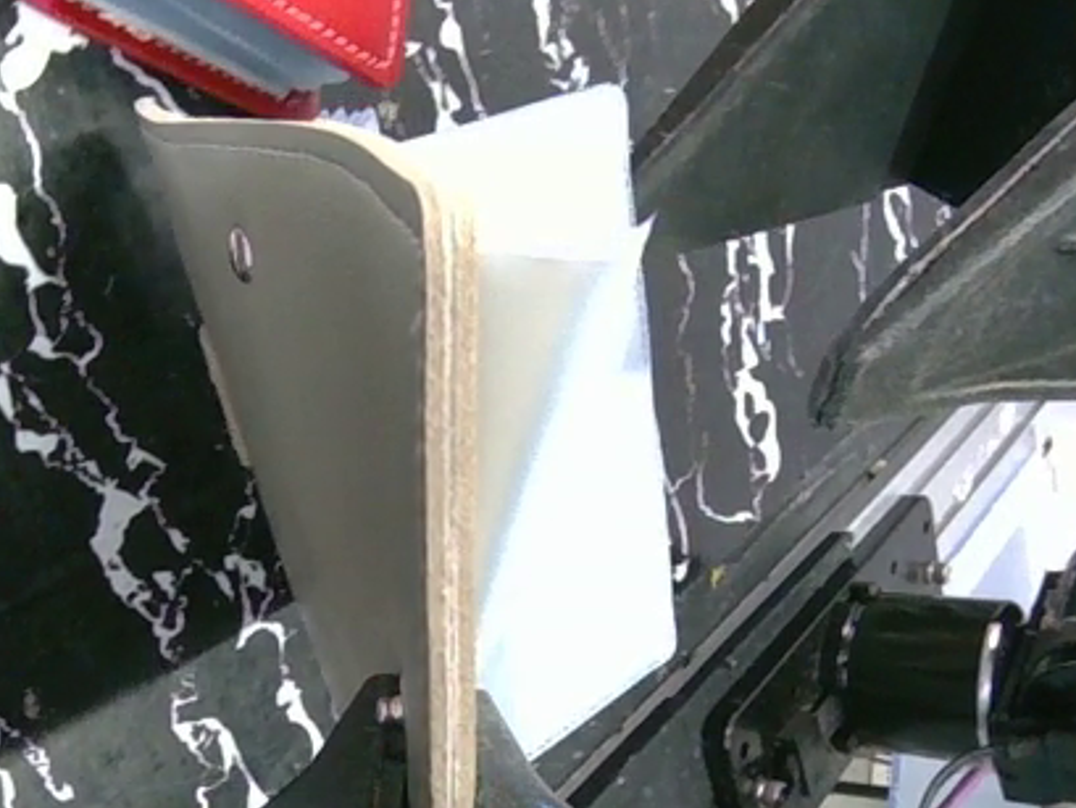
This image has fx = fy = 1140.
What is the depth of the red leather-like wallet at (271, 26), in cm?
20.8
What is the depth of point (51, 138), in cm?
19.9
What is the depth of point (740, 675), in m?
0.398
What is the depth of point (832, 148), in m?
0.188
